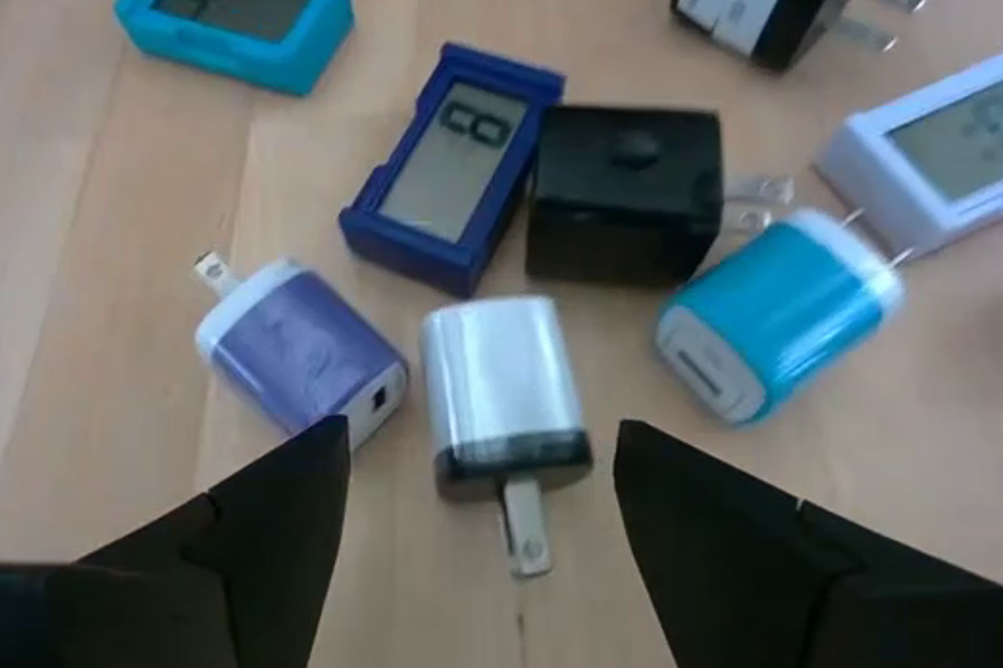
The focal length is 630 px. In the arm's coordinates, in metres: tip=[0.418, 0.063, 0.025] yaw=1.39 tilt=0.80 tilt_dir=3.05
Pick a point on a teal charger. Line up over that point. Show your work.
Teal charger: at (772, 318)
Where the gripper would land: (479, 448)
Error right in the image ≈ 0.057 m
Error up in the image ≈ 0.025 m
Image right, in the arm's axes = (cos(yaw), sin(yaw)) = (cos(1.39), sin(1.39)) = (0.180, 0.984)
Image up, in the arm's axes = (-sin(yaw), cos(yaw)) = (-0.984, 0.180)
Move = error right × image right + error up × image up = 0.057 × (0.180, 0.984) + 0.025 × (-0.984, 0.180) = (-0.014, 0.061) m
Target = tip + move = (0.418, 0.063) + (-0.014, 0.061) = (0.404, 0.124) m
Distance to move = √((-0.014)² + 0.061²) = 0.063 m
Lined up before moving (within 0.02 m)? 0.063 ≥ 0.02, so no
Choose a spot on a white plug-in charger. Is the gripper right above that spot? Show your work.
White plug-in charger: at (507, 395)
Where the gripper would land: (479, 448)
Error right in the image ≈ 0.005 m
Error up in the image ≈ 0.010 m
Image right, in the arm's axes = (cos(yaw), sin(yaw)) = (cos(1.39), sin(1.39)) = (0.180, 0.984)
Image up, in the arm's axes = (-sin(yaw), cos(yaw)) = (-0.984, 0.180)
Move = error right × image right + error up × image up = 0.005 × (0.180, 0.984) + 0.010 × (-0.984, 0.180) = (-0.009, 0.007) m
Target = tip + move = (0.418, 0.063) + (-0.009, 0.007) = (0.409, 0.070) m
Distance to move = √((-0.009)² + 0.007²) = 0.011 m
Lined up (within 0.02 m)? 0.011 < 0.02, so yes
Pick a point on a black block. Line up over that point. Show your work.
Black block: at (628, 166)
Where the gripper would land: (479, 448)
Error right in the image ≈ 0.033 m
Error up in the image ≈ 0.059 m
Image right, in the arm's axes = (cos(yaw), sin(yaw)) = (cos(1.39), sin(1.39)) = (0.180, 0.984)
Image up, in the arm's axes = (-sin(yaw), cos(yaw)) = (-0.984, 0.180)
Move = error right × image right + error up × image up = 0.033 × (0.180, 0.984) + 0.059 × (-0.984, 0.180) = (-0.052, 0.043) m
Target = tip + move = (0.418, 0.063) + (-0.052, 0.043) = (0.366, 0.106) m
Distance to move = √((-0.052)² + 0.043²) = 0.067 m
Lined up before moving (within 0.02 m)? 0.067 ≥ 0.02, so no
